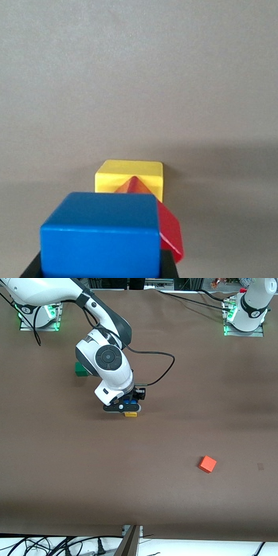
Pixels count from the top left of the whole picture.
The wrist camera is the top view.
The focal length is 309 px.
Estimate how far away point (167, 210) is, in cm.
21.3
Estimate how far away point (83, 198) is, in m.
0.168
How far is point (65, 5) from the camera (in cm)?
24.6
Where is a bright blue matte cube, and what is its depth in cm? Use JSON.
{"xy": [101, 271], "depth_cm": 13.3}
